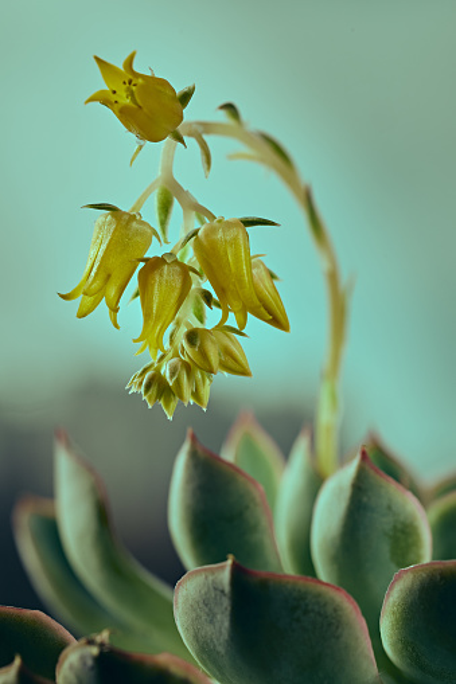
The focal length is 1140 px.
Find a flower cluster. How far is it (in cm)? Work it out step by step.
Position in the image: (174, 270)
Edges: (125, 61), (206, 405)
Apparent size = √((206 − 125)² + (405 − 61)²) = 353 px
Actual size ≈ 3.8 cm
Distance from the camera = focal length × actual size / apparent size = 1140 × 3.8 / 353 = 12.3 cm
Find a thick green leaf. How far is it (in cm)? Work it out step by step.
Position in the image: (109, 557)
Edges: (58, 438), (182, 656)
Apparent size = √((182 − 58)² + (656 − 438)²) = 251 px
Actual size ≈ 3.4 cm
Distance from the camera = focal length × actual size / apparent size = 1140 × 3.4 / 251 = 15.4 cm
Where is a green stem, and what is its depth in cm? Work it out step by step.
Position in the image: (330, 274)
Edges: (254, 132), (335, 468)
Apparent size = √((335 − 254)² + (468 − 132)²) = 346 px
Actual size ≈ 4.9 cm
Distance from the camera = focal length × actual size / apparent size = 1140 × 4.9 / 346 = 16.1 cm
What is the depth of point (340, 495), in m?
0.131
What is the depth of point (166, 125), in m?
0.118
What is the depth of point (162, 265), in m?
0.119
